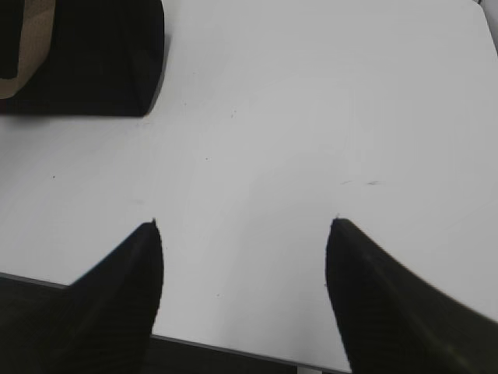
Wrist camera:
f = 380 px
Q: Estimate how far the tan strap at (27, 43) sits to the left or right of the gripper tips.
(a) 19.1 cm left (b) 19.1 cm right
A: (a) 19.1 cm left
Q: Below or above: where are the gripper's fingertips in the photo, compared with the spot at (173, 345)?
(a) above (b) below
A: (a) above
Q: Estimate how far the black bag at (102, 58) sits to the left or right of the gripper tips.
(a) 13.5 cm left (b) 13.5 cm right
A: (a) 13.5 cm left
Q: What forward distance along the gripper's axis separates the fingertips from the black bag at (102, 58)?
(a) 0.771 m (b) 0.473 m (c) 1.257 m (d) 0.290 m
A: (d) 0.290 m
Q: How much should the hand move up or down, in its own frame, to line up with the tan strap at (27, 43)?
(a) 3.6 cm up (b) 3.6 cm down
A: (a) 3.6 cm up
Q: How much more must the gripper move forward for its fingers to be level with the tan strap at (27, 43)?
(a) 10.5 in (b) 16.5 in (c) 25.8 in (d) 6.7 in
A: (a) 10.5 in
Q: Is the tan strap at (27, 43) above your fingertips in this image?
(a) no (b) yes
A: (b) yes
